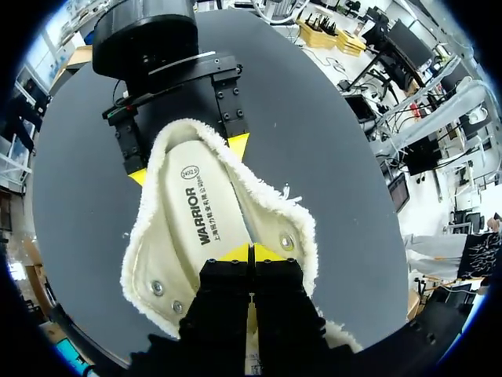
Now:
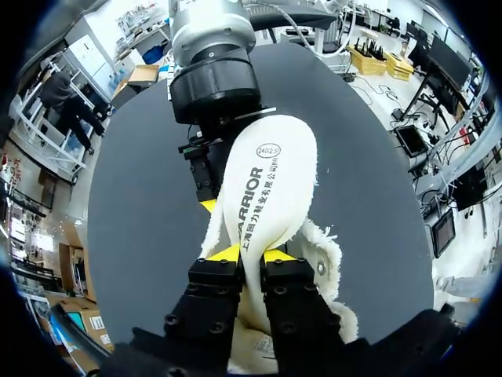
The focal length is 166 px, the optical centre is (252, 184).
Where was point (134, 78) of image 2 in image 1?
[72, 62]
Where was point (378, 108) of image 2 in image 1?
hidden
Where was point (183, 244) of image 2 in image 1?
[119, 231]
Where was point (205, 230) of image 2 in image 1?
[136, 211]
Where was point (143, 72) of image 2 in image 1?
[81, 54]
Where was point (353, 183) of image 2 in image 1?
[303, 137]
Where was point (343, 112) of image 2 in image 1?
[288, 68]
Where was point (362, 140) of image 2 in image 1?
[311, 94]
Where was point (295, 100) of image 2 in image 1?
[235, 56]
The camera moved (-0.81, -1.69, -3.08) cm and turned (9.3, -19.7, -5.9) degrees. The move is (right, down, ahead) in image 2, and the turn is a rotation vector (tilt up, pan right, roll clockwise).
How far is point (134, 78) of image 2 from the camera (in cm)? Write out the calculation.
In image 1: (72, 62)
Lens distortion: too large to triangulate
Estimated depth ≈ 75.2 cm
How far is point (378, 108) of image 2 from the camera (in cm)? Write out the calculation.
In image 1: hidden, so can't triangulate
Estimated depth ≈ 112.5 cm
